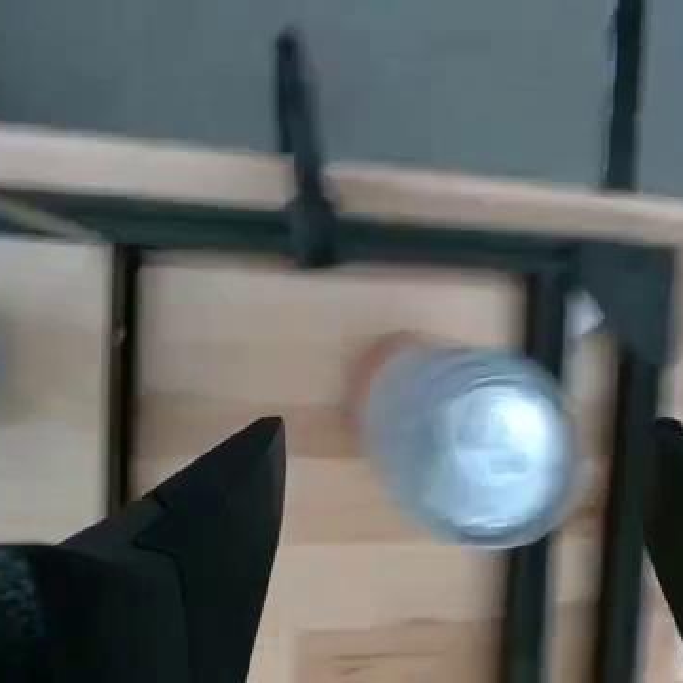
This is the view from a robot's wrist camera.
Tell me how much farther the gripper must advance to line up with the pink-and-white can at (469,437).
0.071 meters
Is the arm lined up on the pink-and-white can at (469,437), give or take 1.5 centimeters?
No
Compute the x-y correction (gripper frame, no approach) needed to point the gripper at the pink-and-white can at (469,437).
Right 0.006 meters, down 0.036 meters
